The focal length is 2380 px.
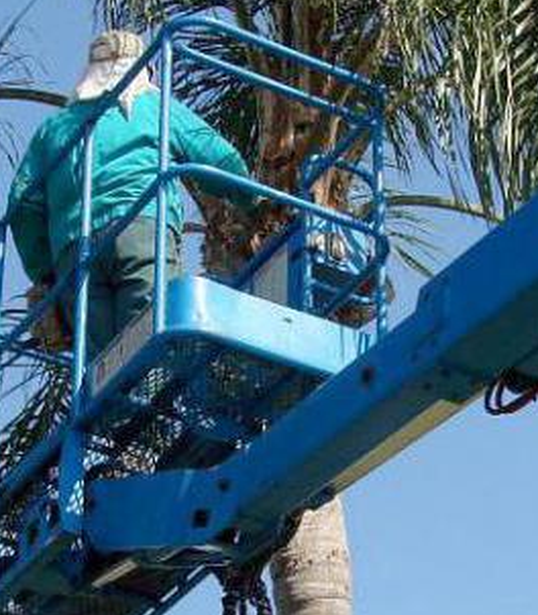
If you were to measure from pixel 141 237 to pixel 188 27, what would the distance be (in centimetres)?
63

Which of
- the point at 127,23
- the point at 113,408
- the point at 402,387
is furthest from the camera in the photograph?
the point at 127,23

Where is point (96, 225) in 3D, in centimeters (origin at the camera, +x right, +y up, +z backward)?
(-51, 24, -704)

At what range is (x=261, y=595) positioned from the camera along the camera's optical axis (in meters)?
6.41

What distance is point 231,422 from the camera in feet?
21.2

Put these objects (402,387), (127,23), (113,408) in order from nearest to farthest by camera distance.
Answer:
(402,387)
(113,408)
(127,23)

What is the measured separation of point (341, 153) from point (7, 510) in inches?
57.8

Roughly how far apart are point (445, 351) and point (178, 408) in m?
1.32

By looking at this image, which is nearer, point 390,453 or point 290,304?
point 390,453

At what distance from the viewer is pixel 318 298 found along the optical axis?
686 cm

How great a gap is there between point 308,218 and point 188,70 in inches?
153

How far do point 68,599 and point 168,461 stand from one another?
52cm

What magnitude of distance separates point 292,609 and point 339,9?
7.82 ft

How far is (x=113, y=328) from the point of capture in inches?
271

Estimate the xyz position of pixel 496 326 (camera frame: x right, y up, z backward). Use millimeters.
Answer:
(496, -42, -5188)

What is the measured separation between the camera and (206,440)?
6.47m

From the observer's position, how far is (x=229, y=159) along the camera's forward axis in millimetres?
7233

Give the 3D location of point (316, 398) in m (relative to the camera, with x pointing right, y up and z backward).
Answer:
(0.11, -0.22, -5.67)

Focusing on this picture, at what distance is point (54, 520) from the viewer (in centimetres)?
643

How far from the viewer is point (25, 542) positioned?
6608 millimetres

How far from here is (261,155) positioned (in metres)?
9.18

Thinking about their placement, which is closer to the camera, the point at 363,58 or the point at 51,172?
the point at 51,172

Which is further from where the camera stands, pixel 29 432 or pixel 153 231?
pixel 29 432
